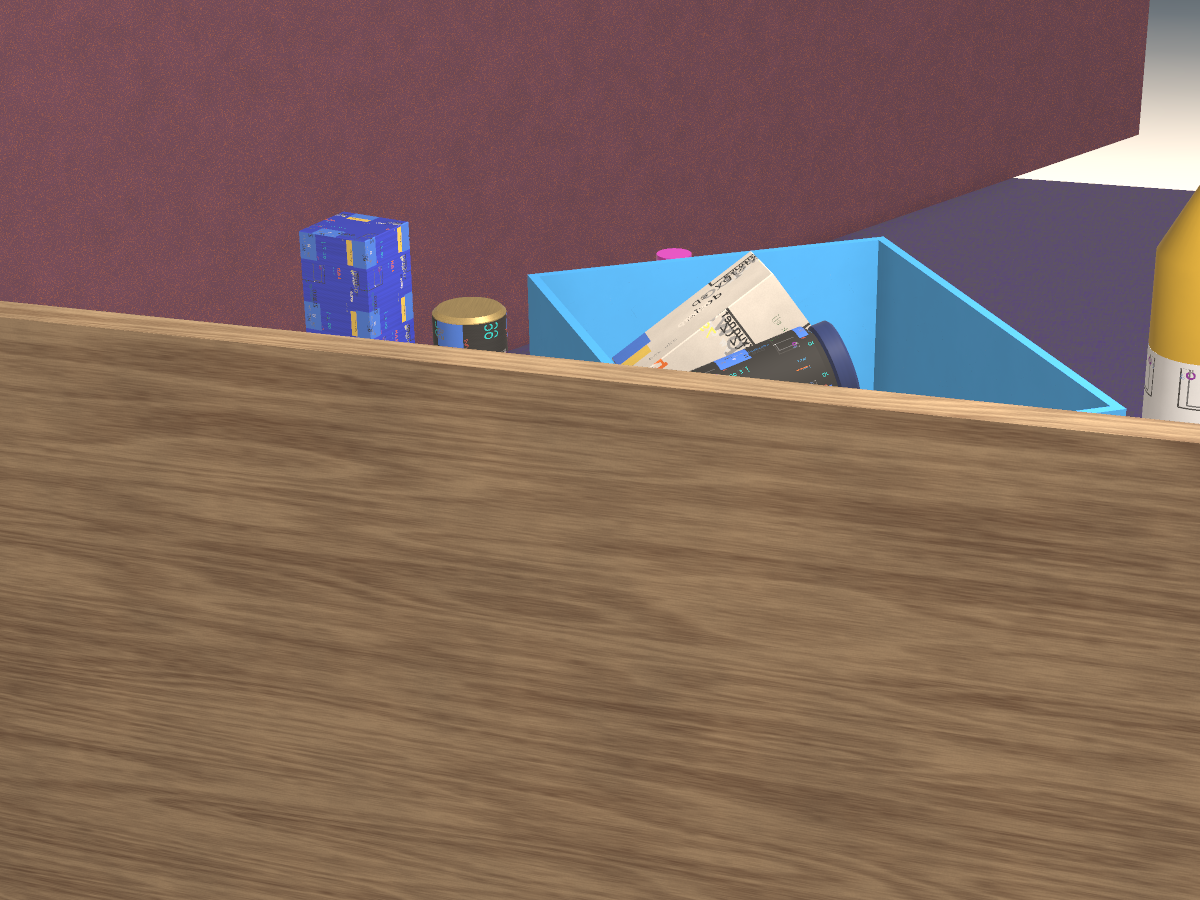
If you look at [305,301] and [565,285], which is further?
[305,301]

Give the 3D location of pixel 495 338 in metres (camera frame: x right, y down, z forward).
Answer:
(-0.092, -0.098, 1.913)

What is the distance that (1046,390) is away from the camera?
59.34 inches

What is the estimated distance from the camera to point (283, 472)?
3.167 ft

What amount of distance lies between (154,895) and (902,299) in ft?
2.836

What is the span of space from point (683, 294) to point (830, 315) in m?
0.130

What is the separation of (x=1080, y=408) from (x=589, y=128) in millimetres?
3461

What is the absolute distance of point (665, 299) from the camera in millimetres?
1729

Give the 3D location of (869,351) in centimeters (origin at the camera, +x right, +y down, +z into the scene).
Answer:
(22.3, -8.2, 179.9)

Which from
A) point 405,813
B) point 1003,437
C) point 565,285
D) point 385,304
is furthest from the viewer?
point 385,304

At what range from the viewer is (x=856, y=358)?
1798mm

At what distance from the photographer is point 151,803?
1.064 meters

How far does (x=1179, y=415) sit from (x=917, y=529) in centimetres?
87.9

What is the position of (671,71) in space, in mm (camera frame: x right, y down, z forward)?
(164, -867, 4973)

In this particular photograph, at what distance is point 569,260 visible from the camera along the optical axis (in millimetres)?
4903

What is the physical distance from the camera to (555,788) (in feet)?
3.223

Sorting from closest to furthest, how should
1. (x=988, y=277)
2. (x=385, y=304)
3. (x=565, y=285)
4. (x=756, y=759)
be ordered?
(x=756, y=759) < (x=565, y=285) < (x=385, y=304) < (x=988, y=277)

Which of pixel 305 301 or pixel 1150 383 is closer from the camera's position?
pixel 1150 383

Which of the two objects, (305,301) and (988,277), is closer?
(305,301)

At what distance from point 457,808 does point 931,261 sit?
4.513 meters

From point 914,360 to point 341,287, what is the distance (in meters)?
0.507

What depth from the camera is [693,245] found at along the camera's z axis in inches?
204.27

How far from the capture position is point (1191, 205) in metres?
1.658
